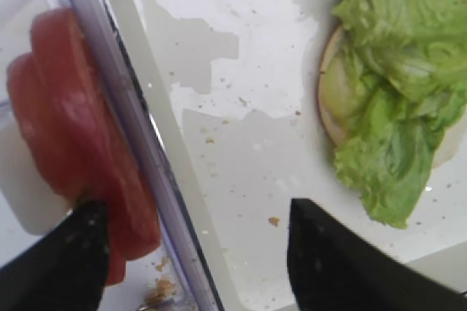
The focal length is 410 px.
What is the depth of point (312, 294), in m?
0.10
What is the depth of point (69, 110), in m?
0.12
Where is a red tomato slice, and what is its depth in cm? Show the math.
Position in the image: (65, 68)
Edge pixels: (43, 14), (145, 253)
Apparent span = √((145 − 43)² + (253 − 14)²) = 260 px
Real span ≈ 8.5 cm
Depth = focal length × real span ÷ apparent span = 410 × 8.5 ÷ 260 = 13.4 cm
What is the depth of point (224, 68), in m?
0.19
